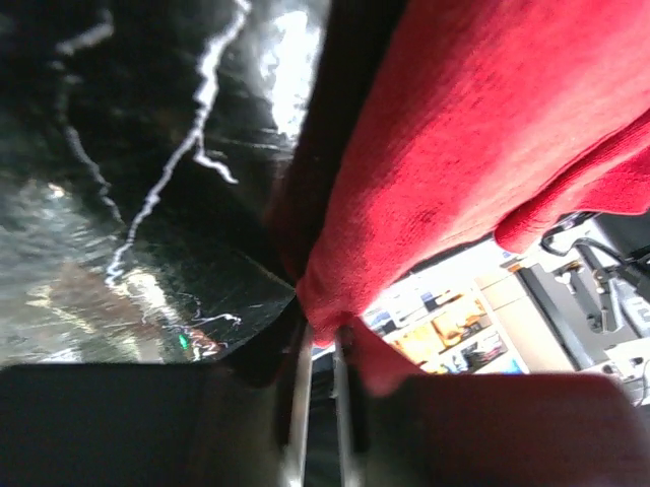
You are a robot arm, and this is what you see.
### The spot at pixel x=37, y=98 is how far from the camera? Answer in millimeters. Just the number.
32

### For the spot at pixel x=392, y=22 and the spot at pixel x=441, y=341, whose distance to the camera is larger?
spot at pixel x=441, y=341

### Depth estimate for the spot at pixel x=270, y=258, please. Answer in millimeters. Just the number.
98

